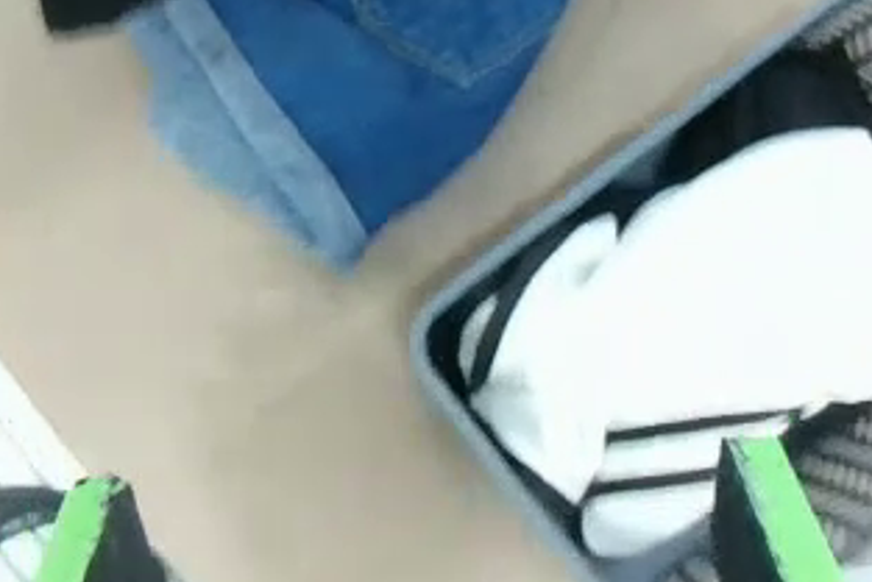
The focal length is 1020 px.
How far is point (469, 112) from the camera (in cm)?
51.7
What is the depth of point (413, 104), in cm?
50.9
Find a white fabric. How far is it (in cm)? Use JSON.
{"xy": [820, 268], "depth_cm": 42.2}
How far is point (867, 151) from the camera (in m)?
0.441
